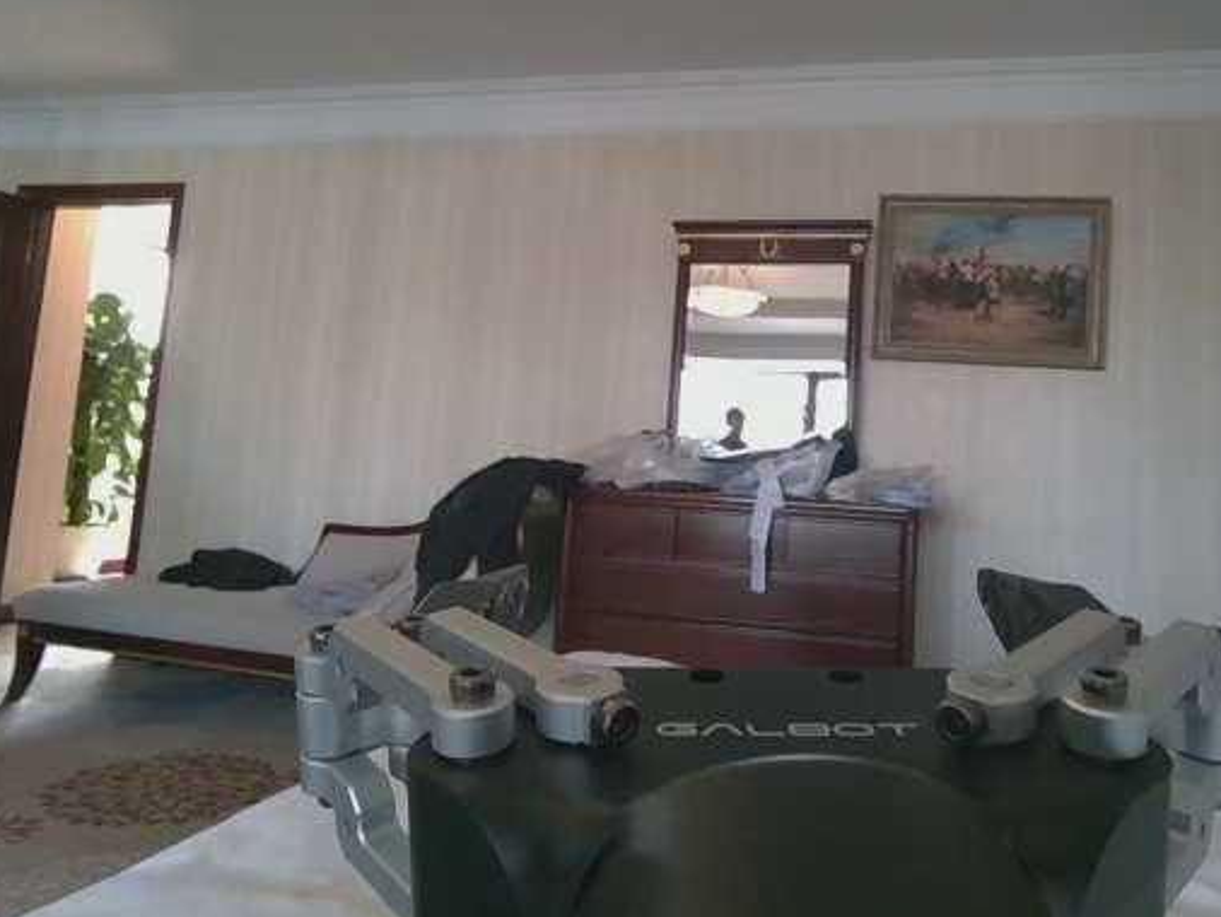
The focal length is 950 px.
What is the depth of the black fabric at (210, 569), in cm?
356.8
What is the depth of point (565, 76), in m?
3.813
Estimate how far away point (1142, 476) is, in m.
3.201
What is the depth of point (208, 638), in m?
3.085
